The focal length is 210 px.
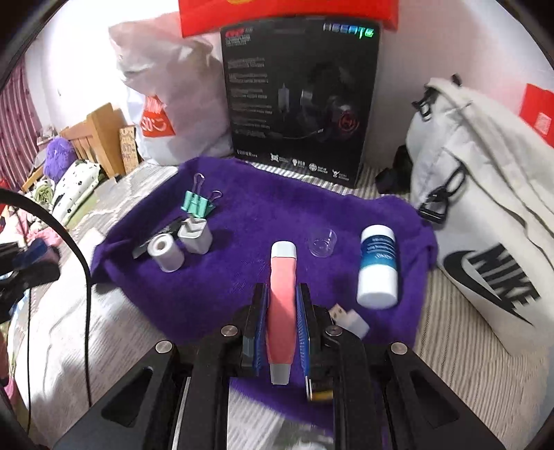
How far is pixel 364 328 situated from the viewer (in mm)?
146

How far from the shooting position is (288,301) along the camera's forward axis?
0.373ft

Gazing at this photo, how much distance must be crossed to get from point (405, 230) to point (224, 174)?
24.0 centimetres

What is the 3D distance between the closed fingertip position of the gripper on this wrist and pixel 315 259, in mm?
91

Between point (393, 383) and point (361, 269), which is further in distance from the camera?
point (361, 269)

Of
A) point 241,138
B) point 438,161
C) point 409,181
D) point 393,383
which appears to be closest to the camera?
point 393,383

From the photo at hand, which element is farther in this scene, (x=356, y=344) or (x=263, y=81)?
(x=263, y=81)

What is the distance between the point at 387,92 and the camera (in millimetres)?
240

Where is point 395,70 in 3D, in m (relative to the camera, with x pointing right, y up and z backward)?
(0.169, 0.244, -0.208)

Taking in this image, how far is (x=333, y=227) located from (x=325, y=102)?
0.507 ft

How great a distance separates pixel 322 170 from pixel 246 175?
0.361 ft

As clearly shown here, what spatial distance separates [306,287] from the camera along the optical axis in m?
0.115

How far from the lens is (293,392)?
130 mm

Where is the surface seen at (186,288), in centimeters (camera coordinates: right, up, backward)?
(-9.5, -5.3, -19.3)

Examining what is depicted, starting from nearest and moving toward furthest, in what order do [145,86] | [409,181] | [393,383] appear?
[393,383]
[145,86]
[409,181]

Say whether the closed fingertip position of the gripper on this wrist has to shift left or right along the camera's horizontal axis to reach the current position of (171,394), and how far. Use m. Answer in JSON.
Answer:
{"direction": "left", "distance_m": 0.037}

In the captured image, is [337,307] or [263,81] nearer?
[337,307]

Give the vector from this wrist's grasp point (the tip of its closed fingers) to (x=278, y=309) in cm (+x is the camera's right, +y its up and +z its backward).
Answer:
(-0.3, -0.4, 1.8)

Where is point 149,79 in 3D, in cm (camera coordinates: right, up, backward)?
(-17.9, 21.1, -18.7)

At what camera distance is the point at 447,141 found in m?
0.137

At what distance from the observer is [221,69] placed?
0.832ft

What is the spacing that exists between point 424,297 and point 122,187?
1.629ft

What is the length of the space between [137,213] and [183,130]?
14.8 centimetres

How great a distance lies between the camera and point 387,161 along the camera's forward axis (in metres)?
0.321

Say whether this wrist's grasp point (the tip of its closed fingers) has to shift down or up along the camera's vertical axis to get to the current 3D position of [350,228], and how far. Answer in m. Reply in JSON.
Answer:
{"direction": "up", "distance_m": 0.044}

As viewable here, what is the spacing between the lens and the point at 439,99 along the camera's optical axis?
0.430ft

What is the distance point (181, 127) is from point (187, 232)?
185mm
